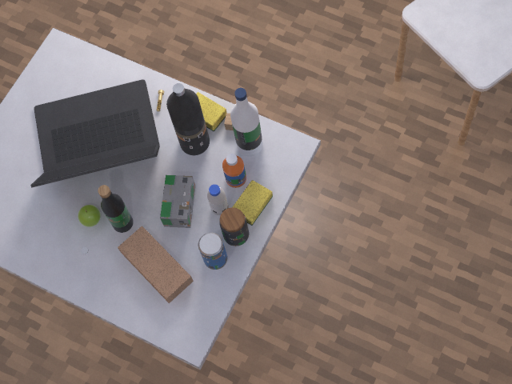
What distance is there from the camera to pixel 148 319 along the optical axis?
2.346m

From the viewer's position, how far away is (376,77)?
11.858ft

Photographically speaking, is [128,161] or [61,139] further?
[61,139]

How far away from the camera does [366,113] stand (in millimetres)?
3552

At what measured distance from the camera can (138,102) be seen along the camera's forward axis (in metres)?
2.599

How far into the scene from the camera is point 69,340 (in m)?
3.267

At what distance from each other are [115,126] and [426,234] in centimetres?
135.0

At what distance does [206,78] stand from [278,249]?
82.1cm

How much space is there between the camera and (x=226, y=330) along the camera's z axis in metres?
3.237

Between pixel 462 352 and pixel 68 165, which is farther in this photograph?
pixel 462 352

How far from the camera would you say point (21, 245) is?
2.458m

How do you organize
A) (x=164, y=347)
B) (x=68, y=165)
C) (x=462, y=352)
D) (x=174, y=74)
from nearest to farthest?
(x=164, y=347) → (x=68, y=165) → (x=462, y=352) → (x=174, y=74)

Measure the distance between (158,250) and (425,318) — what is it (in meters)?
1.248

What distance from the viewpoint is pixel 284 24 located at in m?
3.750

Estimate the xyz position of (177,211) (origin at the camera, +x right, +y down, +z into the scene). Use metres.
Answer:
(-0.216, 0.054, 2.391)

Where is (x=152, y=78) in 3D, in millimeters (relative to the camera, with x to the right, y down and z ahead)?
(-313, -342, 2642)

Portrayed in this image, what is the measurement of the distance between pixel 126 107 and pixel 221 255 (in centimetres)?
58.6
